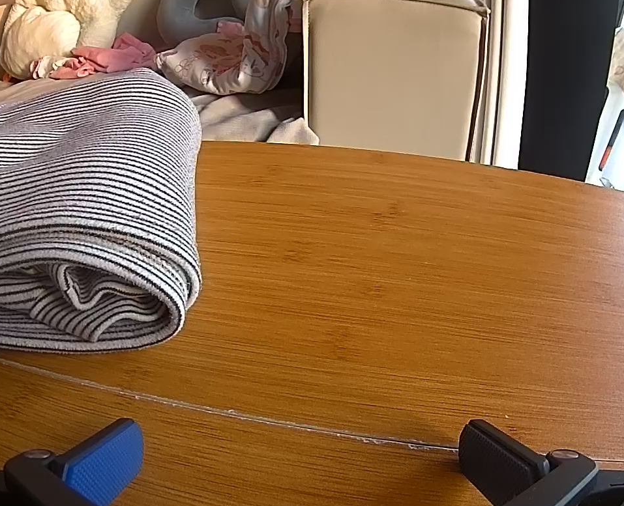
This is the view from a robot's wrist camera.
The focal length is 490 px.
camera range to pixel (455, 498): 5.2 inches
the table located at (425, 292) or pixel (592, 118) farther away: pixel (592, 118)
further back: pixel (487, 394) or pixel (283, 488): pixel (487, 394)
depth to pixel (239, 44): 35.6 inches
real distance pixel (19, 167) to pixel (456, 363): 8.7 inches
sensor-to-pixel (19, 167) distance: 8.1 inches
